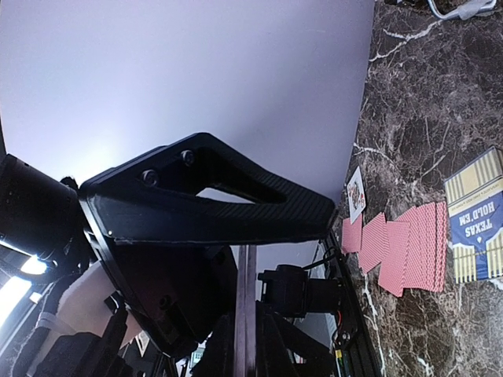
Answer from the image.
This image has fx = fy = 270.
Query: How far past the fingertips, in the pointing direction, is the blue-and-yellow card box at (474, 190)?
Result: Still 3.0 inches.
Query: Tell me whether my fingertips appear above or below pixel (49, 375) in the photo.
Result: The fingertips appear above pixel (49, 375) in the photo.
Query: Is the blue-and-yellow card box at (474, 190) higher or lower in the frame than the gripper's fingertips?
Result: The blue-and-yellow card box at (474, 190) is higher in the frame.
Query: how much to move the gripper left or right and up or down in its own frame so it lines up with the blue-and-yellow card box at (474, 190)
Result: It's 6.9 inches to the right and 0.8 inches up in the gripper's frame.
